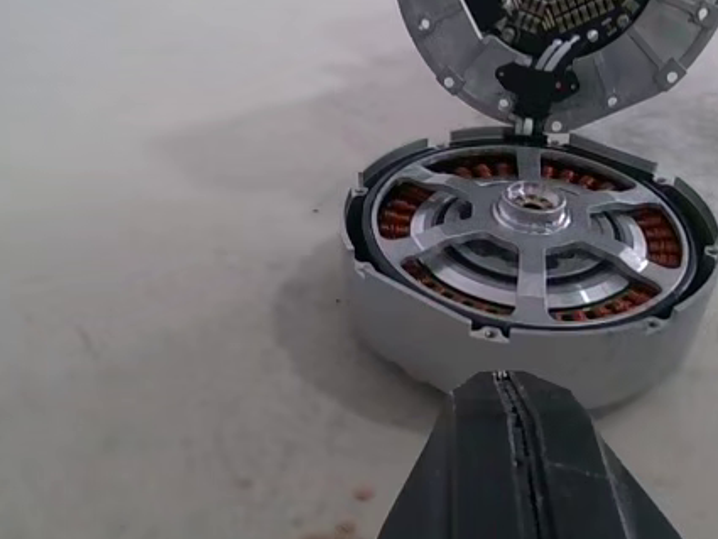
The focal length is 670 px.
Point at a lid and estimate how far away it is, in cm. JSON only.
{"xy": [553, 29], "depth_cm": 16.6}
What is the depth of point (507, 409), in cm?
8.0
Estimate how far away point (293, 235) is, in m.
0.184
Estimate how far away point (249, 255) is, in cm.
17.7
